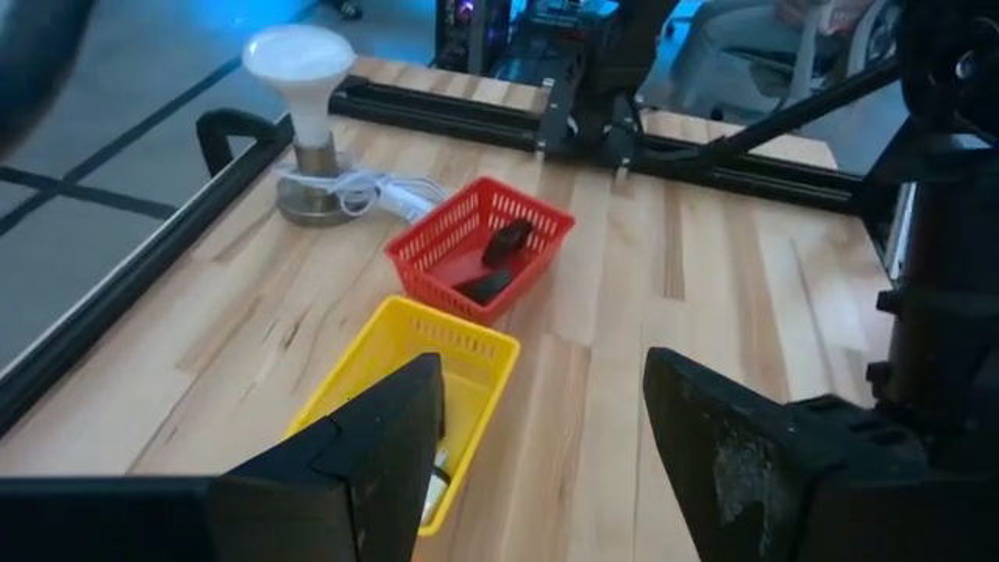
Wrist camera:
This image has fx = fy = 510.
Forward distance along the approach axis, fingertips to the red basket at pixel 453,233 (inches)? About 15.7 in.
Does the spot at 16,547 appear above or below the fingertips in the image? In the image, the spot at 16,547 is below the fingertips.
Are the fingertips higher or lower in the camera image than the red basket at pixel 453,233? In the camera image, the fingertips appear lower than the red basket at pixel 453,233.
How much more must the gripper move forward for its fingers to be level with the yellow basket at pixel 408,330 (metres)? Estimated 0.276 m.
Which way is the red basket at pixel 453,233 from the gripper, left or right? Left for the red basket at pixel 453,233.
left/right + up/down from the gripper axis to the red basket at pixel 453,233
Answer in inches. It's 2.4 in left and 2.7 in down in the gripper's frame.
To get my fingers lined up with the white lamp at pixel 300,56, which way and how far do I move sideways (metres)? Something like 0.186 m left.
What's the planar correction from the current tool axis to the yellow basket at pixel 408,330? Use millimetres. It's 88 mm left and 118 mm down.
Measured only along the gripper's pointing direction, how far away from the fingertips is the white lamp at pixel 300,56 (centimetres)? Estimated 37.8 cm.
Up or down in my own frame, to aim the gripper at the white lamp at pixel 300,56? In the gripper frame, the vertical direction toward the white lamp at pixel 300,56 is up.
